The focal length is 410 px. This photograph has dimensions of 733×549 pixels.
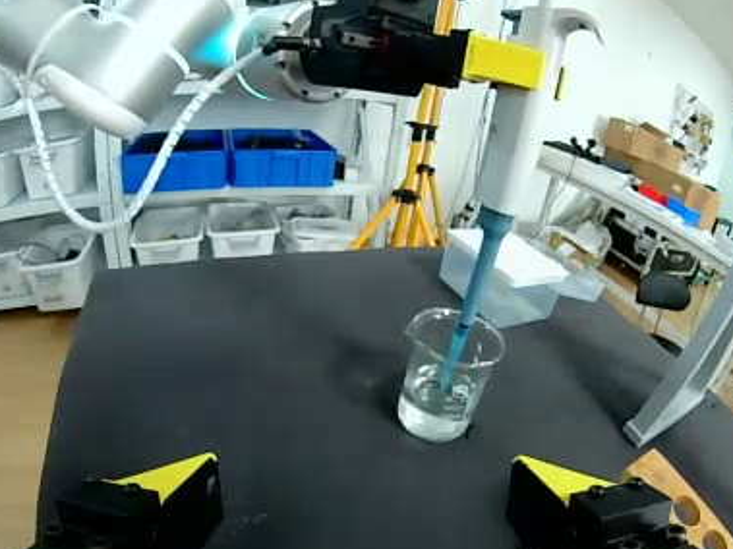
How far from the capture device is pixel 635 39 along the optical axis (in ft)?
8.242

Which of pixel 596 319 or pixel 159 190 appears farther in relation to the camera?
pixel 159 190

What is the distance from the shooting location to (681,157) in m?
2.930

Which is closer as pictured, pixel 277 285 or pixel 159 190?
pixel 277 285

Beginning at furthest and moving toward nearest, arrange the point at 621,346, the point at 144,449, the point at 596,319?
1. the point at 596,319
2. the point at 621,346
3. the point at 144,449

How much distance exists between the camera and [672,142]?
3.226 metres

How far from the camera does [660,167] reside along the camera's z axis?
249.0 centimetres

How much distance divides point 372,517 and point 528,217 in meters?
3.050

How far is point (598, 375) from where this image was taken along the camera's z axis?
380 millimetres

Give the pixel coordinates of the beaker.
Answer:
[441, 377]

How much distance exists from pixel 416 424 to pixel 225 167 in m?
1.416

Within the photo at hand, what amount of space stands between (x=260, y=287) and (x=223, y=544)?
0.297 m

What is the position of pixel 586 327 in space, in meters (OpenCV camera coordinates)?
(0.284, 0.062, 0.467)

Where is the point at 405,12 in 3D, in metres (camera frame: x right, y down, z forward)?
(0.025, -0.176, 0.231)

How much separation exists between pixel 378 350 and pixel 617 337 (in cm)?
32.9

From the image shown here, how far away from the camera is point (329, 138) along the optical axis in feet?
6.995

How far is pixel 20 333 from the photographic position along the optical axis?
1.301 meters

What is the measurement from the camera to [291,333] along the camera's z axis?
1.244 ft
